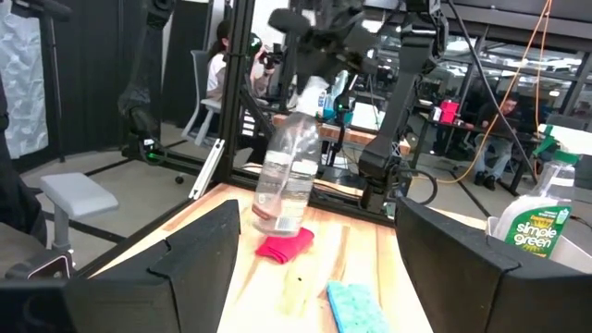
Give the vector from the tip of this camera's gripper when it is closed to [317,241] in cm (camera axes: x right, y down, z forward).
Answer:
(3.2, 12.6, 44.7)

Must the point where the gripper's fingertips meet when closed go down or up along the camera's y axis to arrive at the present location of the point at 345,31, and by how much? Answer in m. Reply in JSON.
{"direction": "up", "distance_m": 0.206}

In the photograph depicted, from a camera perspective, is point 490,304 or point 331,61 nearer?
point 490,304

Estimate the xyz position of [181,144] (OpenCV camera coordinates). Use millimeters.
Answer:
(-1203, -200, 3215)

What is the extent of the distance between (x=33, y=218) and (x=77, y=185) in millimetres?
173

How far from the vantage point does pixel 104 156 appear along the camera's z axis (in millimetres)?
2874

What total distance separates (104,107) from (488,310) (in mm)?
3388

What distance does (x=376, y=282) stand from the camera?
0.472 meters

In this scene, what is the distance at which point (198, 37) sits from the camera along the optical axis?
3.473m

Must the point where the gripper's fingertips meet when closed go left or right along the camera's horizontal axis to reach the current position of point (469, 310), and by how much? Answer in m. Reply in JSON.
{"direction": "right", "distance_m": 0.029}

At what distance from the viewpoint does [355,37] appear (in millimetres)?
423

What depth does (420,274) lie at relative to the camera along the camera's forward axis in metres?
0.088

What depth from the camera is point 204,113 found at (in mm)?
2204

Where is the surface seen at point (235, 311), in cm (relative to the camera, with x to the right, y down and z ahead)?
(-7.3, 18.2, 37.0)

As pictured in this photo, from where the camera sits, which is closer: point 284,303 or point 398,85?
point 284,303

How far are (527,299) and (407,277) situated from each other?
498 millimetres

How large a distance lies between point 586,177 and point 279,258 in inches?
217.36

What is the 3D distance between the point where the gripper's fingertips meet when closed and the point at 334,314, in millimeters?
332

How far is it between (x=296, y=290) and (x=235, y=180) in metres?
0.358

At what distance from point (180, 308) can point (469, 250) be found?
6.5 centimetres

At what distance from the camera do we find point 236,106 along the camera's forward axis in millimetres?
667

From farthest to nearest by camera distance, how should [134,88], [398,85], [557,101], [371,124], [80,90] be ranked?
1. [557,101]
2. [80,90]
3. [371,124]
4. [134,88]
5. [398,85]

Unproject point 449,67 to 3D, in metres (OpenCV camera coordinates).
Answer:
(2.243, -1.385, 4.342)

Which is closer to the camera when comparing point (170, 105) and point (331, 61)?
point (331, 61)

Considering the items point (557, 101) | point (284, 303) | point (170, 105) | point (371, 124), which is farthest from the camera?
point (557, 101)

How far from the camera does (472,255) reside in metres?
0.066

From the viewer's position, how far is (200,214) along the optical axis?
22.45 inches
